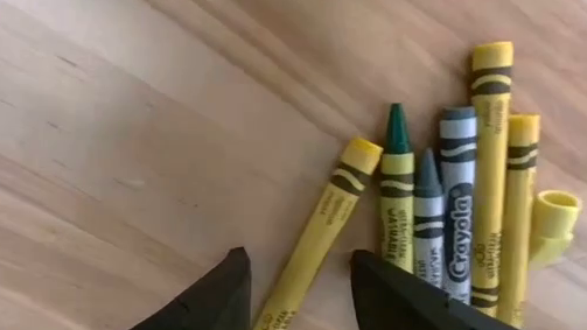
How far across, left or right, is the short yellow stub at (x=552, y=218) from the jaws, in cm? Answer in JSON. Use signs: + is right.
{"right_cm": 7.0}
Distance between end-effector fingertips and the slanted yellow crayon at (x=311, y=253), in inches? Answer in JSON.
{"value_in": 0.2}
